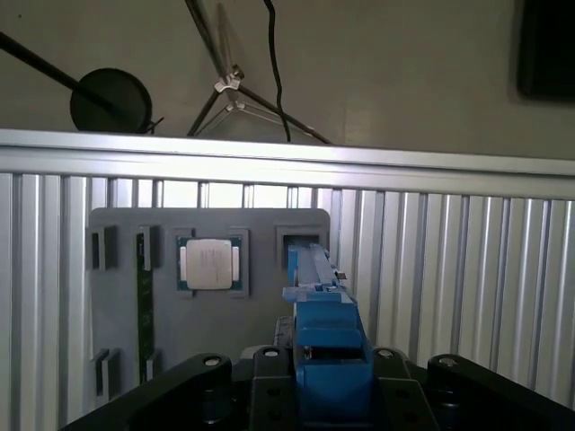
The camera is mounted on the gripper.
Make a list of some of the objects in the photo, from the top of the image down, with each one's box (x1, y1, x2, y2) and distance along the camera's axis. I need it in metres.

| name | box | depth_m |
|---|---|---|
| black rectangular object | [517, 0, 575, 102] | 1.132 |
| black round base stand | [70, 68, 152, 134] | 1.032 |
| gray plastic tray | [86, 208, 330, 405] | 0.304 |
| green RAM stick | [137, 233, 155, 384] | 0.295 |

